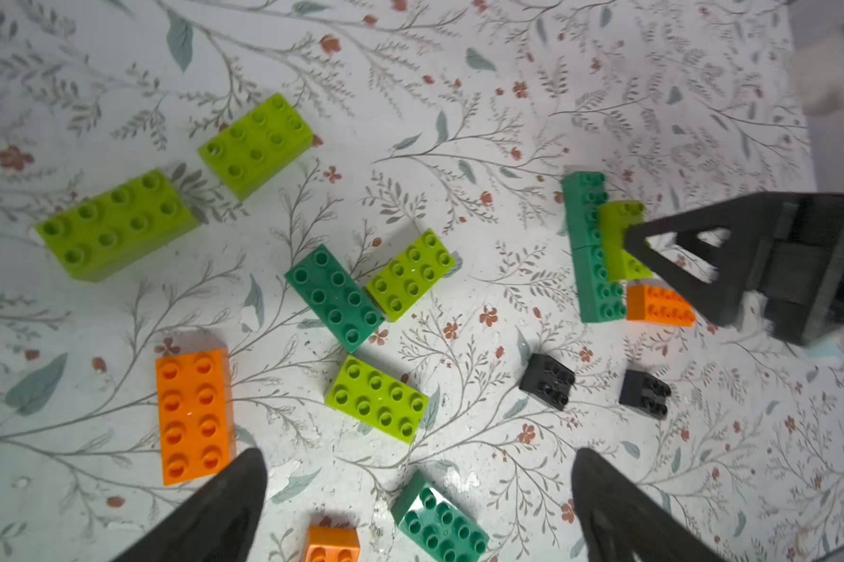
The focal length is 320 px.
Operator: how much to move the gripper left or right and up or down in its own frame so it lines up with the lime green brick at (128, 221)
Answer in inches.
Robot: 6.3 inches to the left, 1.5 inches up.
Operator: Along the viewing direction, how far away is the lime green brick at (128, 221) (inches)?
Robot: 6.9 inches.
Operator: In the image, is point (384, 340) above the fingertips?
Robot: Yes.
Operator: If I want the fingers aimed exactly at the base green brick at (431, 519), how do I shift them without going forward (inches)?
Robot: 0.2 inches to the right, 5.5 inches down.
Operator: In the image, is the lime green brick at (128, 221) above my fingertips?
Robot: Yes.
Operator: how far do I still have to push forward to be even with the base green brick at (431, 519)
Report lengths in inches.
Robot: 2.4 inches.
